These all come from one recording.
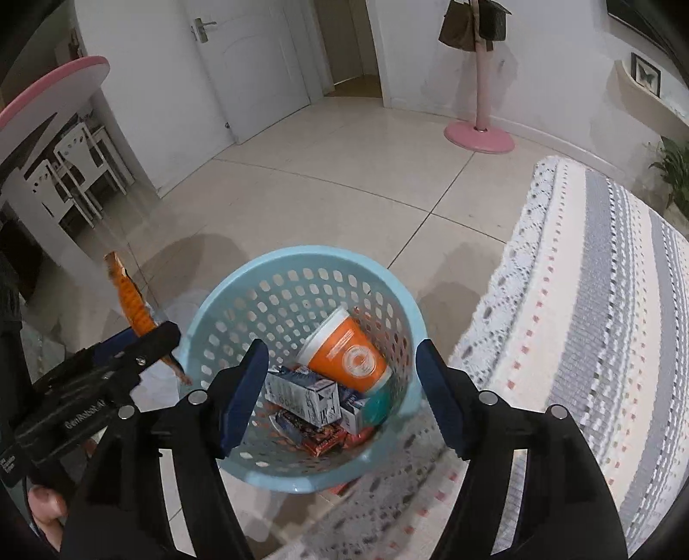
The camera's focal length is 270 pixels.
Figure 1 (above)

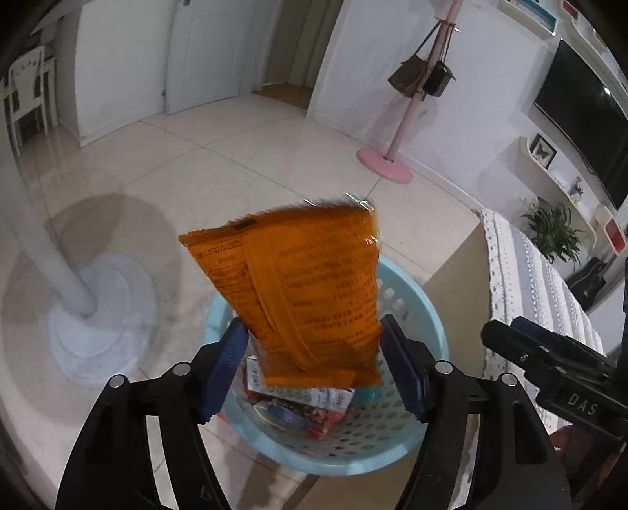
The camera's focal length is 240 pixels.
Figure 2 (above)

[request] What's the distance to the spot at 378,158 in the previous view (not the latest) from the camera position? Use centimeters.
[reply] The camera sees the spot at 378,158 in the previous view (not the latest) at a depth of 108 centimetres.
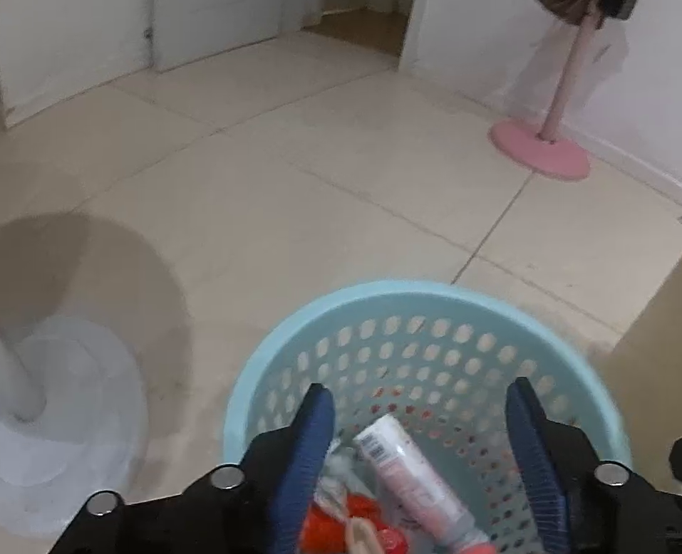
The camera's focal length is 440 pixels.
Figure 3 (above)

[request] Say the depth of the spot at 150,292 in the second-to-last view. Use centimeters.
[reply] The distance from the camera to the spot at 150,292 in the second-to-last view is 51 centimetres.
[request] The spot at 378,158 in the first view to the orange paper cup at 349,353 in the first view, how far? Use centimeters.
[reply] The spot at 378,158 in the first view and the orange paper cup at 349,353 in the first view sit about 98 centimetres from each other.
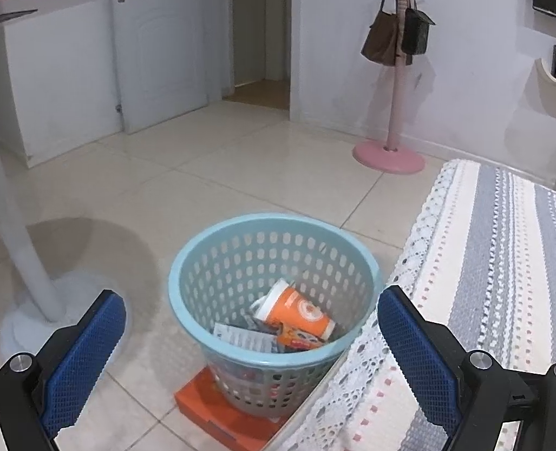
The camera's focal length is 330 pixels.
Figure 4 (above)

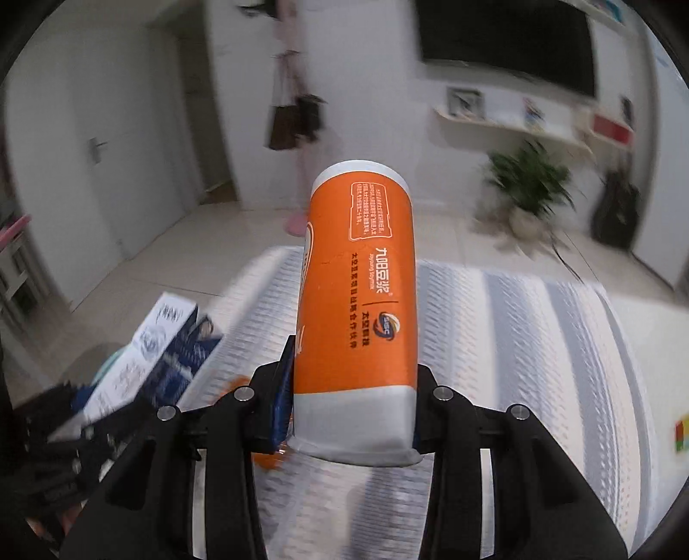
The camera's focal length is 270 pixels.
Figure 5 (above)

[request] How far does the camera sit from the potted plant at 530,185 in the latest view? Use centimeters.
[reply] The camera sees the potted plant at 530,185 in the latest view at a depth of 101 centimetres.
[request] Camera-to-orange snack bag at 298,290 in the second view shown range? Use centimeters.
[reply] From the look of it, the orange snack bag at 298,290 in the second view shown is 10 centimetres from the camera.
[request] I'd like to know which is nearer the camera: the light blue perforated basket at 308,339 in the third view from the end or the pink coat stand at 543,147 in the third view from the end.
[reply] In the comparison between the light blue perforated basket at 308,339 in the third view from the end and the pink coat stand at 543,147 in the third view from the end, the closer to the camera is the light blue perforated basket.
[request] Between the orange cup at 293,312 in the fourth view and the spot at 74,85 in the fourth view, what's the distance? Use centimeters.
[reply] Straight-line distance, the orange cup at 293,312 in the fourth view to the spot at 74,85 in the fourth view: 177 centimetres.
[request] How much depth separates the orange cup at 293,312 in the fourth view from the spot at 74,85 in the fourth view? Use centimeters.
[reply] The extra depth of the spot at 74,85 in the fourth view over the orange cup at 293,312 in the fourth view is 99 centimetres.
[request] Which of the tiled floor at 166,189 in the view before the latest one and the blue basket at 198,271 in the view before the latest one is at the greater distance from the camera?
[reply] As for the tiled floor at 166,189 in the view before the latest one and the blue basket at 198,271 in the view before the latest one, the farther away is the tiled floor.
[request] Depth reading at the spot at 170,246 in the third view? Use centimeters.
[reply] From the look of it, the spot at 170,246 in the third view is 85 centimetres from the camera.
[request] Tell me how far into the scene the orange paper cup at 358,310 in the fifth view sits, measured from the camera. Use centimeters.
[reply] The orange paper cup at 358,310 in the fifth view has a depth from the camera of 8 centimetres.
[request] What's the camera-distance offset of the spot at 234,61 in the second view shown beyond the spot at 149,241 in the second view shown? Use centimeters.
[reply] Relative to the camera, the spot at 234,61 in the second view shown is deeper than the spot at 149,241 in the second view shown by 78 centimetres.
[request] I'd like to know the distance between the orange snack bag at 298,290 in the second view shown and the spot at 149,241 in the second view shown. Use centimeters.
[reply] From the orange snack bag at 298,290 in the second view shown to the spot at 149,241 in the second view shown it is 72 centimetres.
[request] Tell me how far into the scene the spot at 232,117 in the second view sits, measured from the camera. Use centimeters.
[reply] The distance between the camera and the spot at 232,117 in the second view comes out to 135 centimetres.
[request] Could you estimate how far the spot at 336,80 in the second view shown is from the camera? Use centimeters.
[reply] The estimated depth of the spot at 336,80 in the second view shown from the camera is 133 centimetres.
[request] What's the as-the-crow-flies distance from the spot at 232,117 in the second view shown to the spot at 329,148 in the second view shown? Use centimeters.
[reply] The segment joining the spot at 232,117 in the second view shown and the spot at 329,148 in the second view shown has a length of 70 centimetres.
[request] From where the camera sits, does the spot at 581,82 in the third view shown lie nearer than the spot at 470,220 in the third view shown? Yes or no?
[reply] no
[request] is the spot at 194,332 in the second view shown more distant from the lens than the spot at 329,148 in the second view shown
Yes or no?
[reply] no
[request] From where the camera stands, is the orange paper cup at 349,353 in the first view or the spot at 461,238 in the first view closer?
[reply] Comparing the orange paper cup at 349,353 in the first view and the spot at 461,238 in the first view, the smaller distance from the camera belongs to the orange paper cup at 349,353 in the first view.
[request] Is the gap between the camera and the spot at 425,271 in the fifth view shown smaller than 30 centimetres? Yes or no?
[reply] no
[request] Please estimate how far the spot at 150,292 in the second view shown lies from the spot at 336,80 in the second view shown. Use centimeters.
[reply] The distance of the spot at 150,292 in the second view shown from the spot at 336,80 in the second view shown is about 165 centimetres.
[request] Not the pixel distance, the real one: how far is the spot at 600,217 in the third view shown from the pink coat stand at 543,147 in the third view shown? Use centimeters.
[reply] The spot at 600,217 in the third view shown and the pink coat stand at 543,147 in the third view shown sit about 36 centimetres from each other.
